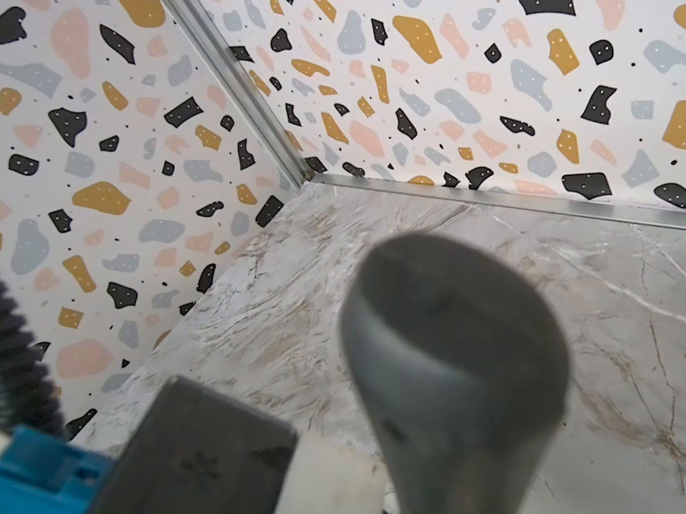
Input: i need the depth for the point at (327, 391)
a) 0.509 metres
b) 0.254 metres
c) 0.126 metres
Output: a
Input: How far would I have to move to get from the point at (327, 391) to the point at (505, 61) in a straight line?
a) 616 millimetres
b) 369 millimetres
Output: b
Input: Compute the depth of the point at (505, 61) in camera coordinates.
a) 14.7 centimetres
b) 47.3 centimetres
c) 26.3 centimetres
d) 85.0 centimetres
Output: b
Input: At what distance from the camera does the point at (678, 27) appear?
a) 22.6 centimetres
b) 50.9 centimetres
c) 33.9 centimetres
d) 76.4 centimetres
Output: c
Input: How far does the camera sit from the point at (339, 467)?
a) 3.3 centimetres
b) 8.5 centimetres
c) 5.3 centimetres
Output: b
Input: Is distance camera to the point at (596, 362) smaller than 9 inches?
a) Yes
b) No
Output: b
